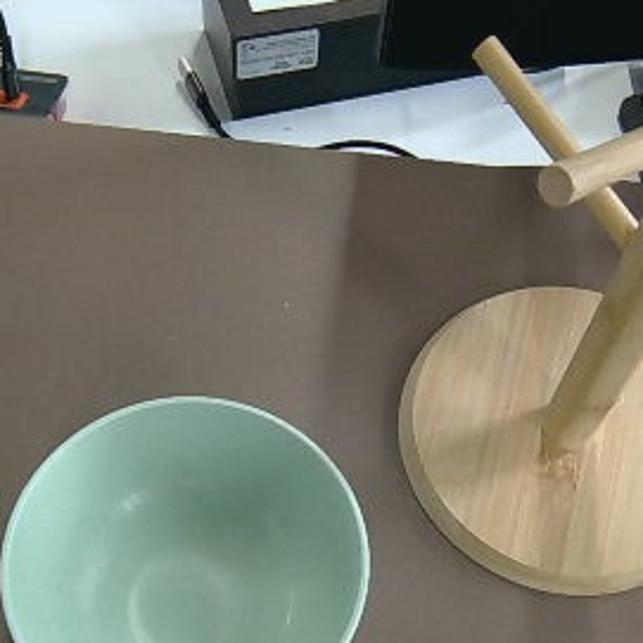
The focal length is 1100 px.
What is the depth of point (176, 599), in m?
0.443
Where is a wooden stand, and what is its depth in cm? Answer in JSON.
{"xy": [563, 425], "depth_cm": 46.3}
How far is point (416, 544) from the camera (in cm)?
47.2
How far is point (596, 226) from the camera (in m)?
0.548
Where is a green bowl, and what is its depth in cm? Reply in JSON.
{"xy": [188, 554], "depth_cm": 44.9}
